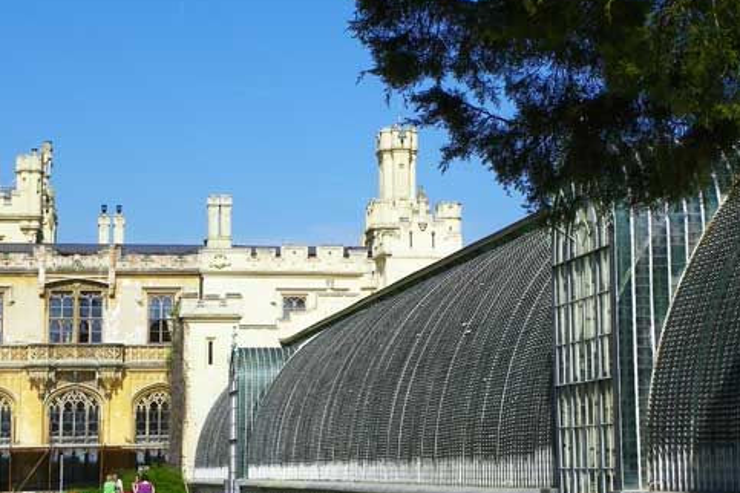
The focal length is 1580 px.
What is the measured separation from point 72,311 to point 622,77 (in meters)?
60.7

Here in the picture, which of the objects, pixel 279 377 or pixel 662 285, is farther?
pixel 279 377

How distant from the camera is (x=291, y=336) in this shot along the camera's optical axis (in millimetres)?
52199

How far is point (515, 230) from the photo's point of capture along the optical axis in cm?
2724

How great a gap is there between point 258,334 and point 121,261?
53.2 feet

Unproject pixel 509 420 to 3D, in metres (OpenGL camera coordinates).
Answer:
(1.88, -2.34, -21.27)

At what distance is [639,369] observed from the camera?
16.5 metres

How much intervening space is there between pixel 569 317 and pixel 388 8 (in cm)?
845

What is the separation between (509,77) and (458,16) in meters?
0.56

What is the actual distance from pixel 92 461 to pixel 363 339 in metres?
33.8

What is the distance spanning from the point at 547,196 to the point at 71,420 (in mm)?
57871

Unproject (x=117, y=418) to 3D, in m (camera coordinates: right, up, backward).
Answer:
(-10.73, -7.31, -66.87)

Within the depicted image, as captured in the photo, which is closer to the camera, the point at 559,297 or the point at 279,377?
the point at 559,297

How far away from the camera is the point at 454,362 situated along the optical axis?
25412mm

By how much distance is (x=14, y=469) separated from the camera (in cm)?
6568

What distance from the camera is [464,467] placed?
23043 millimetres

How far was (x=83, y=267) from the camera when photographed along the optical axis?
6821cm

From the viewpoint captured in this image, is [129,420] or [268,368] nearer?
[268,368]

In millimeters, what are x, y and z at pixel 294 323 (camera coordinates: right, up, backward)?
(-2531, -2609, -53234)

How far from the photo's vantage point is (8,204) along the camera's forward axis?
7611 cm

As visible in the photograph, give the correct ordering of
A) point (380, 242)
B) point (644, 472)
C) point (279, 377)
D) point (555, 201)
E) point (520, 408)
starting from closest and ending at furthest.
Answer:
point (555, 201) < point (644, 472) < point (520, 408) < point (279, 377) < point (380, 242)

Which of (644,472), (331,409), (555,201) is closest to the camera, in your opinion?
(555,201)

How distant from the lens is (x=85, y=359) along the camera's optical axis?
6644 cm
